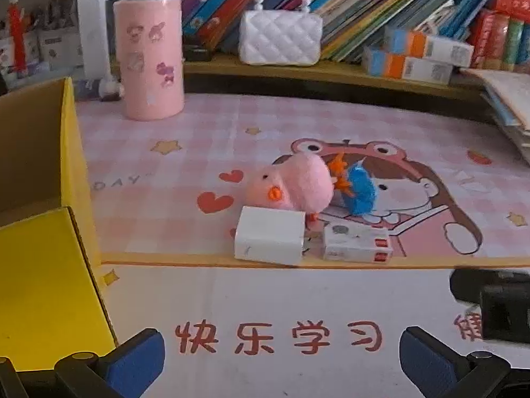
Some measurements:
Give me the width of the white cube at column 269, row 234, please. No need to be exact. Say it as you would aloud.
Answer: five centimetres
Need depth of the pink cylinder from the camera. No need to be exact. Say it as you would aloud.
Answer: forty-four centimetres
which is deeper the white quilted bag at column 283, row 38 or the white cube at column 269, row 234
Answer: the white quilted bag
